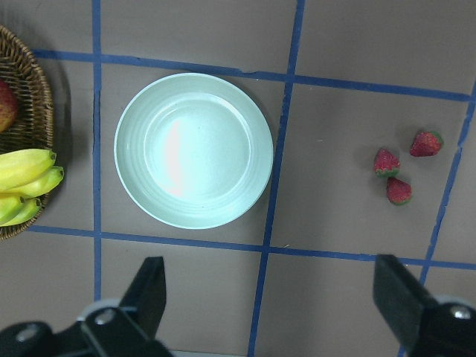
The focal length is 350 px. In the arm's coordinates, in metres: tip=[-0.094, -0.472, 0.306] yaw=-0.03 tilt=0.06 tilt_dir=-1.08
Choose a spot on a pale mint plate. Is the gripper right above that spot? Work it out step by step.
Pale mint plate: at (193, 148)
Spot straight below the gripper: (250, 147)
Error right in the picture ~ -0.072 m
Error up in the picture ~ 0.000 m
Picture right, in the arm's axes = (cos(yaw), sin(yaw)) = (cos(-0.03), sin(-0.03)) = (1.000, -0.030)
Picture up, in the arm's axes = (-sin(yaw), cos(yaw)) = (0.030, 1.000)
Move = error right * picture right + error up * picture up = -0.072 * (1.000, -0.030) + 0.000 * (0.030, 1.000) = (-0.072, 0.002) m
Goal = tip + move = (-0.094, -0.472) + (-0.072, 0.002) = (-0.166, -0.470) m
Length of the move = sqrt((-0.072)**2 + 0.002**2) = 0.072 m
Lined up (within 0.02 m)? 0.072 >= 0.02, so no
